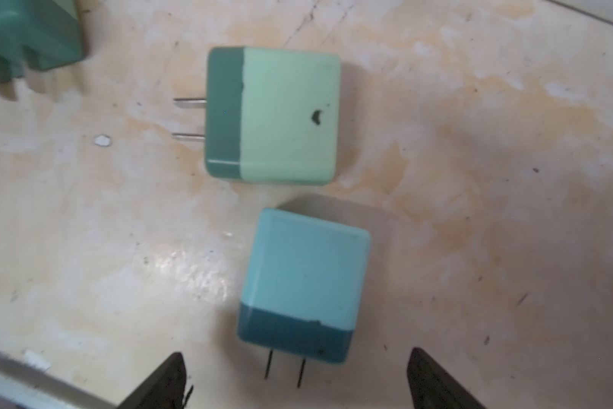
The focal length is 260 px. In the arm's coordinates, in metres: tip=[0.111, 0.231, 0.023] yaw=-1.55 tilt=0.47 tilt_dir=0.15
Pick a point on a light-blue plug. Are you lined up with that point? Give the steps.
Light-blue plug: pixel (305, 272)
Where the gripper would land: (293, 343)
Gap right in the image: about 0.006 m
Gap up in the image: about 0.035 m
Image right, in the arm's axes = (cos(yaw), sin(yaw)) = (cos(-1.55), sin(-1.55)) = (0.021, -1.000)
Image up, in the arm's axes = (-sin(yaw), cos(yaw)) = (1.000, 0.021)
Move = gap right * image right + gap up * image up = 0.006 * (0.021, -1.000) + 0.035 * (1.000, 0.021) = (0.035, -0.005) m
New position = tip + move = (0.111, 0.231) + (0.035, -0.005) = (0.146, 0.226) m
Length of the move = sqrt(0.035^2 + (-0.005)^2) = 0.035 m
Lined up (within 0.02 m)? 0.035 >= 0.02, so no
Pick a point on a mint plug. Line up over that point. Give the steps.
Mint plug: pixel (288, 114)
Where the gripper would land: (293, 343)
Gap right in the image: about 0.001 m
Gap up in the image: about 0.083 m
Image right, in the arm's axes = (cos(yaw), sin(yaw)) = (cos(-1.55), sin(-1.55)) = (0.021, -1.000)
Image up, in the arm's axes = (-sin(yaw), cos(yaw)) = (1.000, 0.021)
Move = gap right * image right + gap up * image up = 0.001 * (0.021, -1.000) + 0.083 * (1.000, 0.021) = (0.083, 0.001) m
New position = tip + move = (0.111, 0.231) + (0.083, 0.001) = (0.194, 0.232) m
Length of the move = sqrt(0.083^2 + 0.001^2) = 0.083 m
Lined up already (within 0.02 m)? 0.083 >= 0.02, so no
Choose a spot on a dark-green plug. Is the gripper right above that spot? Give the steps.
Dark-green plug: pixel (3, 27)
Where the gripper would land: (293, 343)
Gap right in the image: about -0.101 m
Gap up in the image: about 0.115 m
Image right, in the arm's axes = (cos(yaw), sin(yaw)) = (cos(-1.55), sin(-1.55)) = (0.021, -1.000)
Image up, in the arm's axes = (-sin(yaw), cos(yaw)) = (1.000, 0.021)
Move = gap right * image right + gap up * image up = -0.101 * (0.021, -1.000) + 0.115 * (1.000, 0.021) = (0.113, 0.103) m
New position = tip + move = (0.111, 0.231) + (0.113, 0.103) = (0.224, 0.334) m
Length of the move = sqrt(0.113^2 + 0.103^2) = 0.153 m
Lined up (within 0.02 m)? 0.153 >= 0.02, so no
